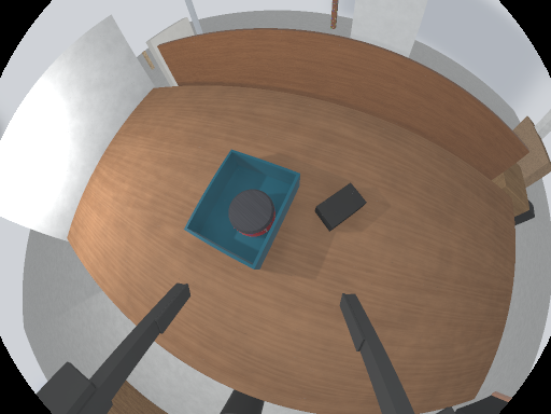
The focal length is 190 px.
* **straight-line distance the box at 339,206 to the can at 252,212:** 6.2 inches
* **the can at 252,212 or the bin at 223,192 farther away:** the bin
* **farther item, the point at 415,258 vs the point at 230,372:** the point at 415,258
